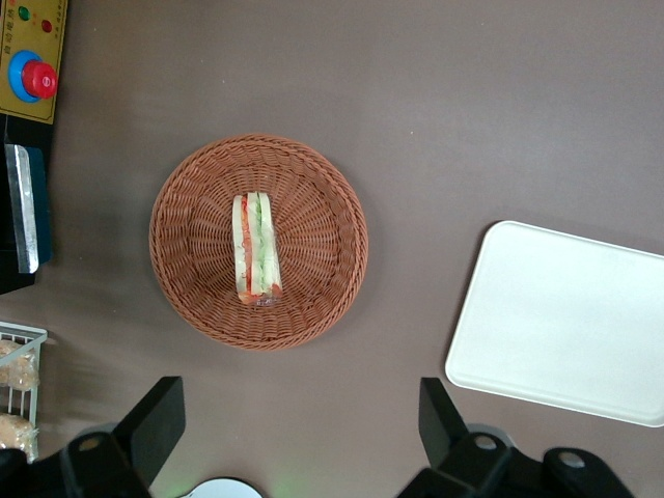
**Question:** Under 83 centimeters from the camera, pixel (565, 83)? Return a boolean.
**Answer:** True

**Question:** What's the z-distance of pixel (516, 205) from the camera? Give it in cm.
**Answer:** ~57.6 centimeters.

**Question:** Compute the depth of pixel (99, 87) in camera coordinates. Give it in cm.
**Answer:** ~55.1 centimeters.

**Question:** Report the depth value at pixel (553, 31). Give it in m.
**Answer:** ~0.531 meters.

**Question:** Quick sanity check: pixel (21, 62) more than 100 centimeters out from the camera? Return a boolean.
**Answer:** False

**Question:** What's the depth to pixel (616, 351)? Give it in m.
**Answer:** ~0.616 meters.

